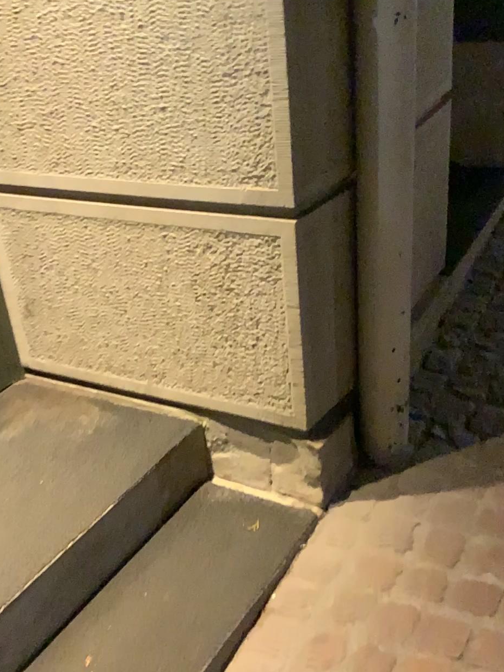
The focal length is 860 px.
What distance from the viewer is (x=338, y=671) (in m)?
1.50

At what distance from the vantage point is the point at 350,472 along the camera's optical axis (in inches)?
75.6

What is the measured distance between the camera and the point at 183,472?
6.25ft

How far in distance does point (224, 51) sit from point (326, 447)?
837mm

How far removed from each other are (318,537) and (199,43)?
1.00m

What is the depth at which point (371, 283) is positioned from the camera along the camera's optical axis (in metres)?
1.77

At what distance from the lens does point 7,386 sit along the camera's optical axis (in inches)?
83.6

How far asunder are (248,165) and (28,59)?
53 cm

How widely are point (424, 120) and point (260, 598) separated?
38.6 inches

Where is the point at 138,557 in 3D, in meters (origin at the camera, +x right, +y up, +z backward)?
(-0.24, -0.46, -1.76)

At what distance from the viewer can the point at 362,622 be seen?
1594mm

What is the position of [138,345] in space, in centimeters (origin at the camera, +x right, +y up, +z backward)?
(-26, -2, -193)

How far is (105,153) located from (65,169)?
5.0 inches

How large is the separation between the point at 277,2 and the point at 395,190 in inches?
16.9

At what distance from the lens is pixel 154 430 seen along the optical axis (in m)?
1.93

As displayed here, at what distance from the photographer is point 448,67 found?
3048 mm

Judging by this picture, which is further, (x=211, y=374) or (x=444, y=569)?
(x=211, y=374)

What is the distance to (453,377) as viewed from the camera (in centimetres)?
221

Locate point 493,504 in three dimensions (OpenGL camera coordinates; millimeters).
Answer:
(507, -355, -1823)
